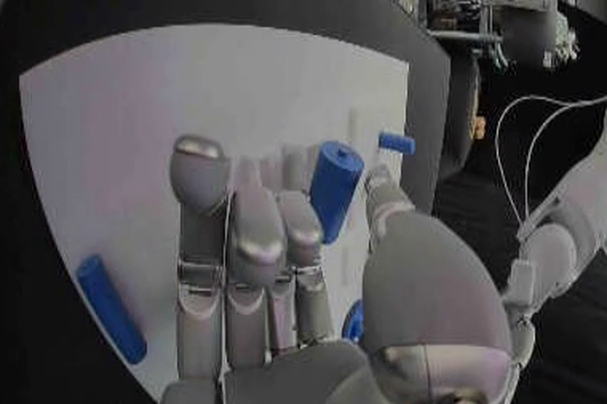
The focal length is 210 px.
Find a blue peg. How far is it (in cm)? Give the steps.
Position in the image: (333, 189)
Edge pixels: (311, 187), (352, 199)
Size in the image = sqrt((352 - 311)^2 + (199 - 187)^2) = 43 px
True size ≈ 3.2 cm
Distance from the camera = focal length * true size / size in the image = 210 * 3.2 / 43 = 15.6 cm
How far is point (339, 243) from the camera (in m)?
0.238
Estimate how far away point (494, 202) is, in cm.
220.1
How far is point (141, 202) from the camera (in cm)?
8.3
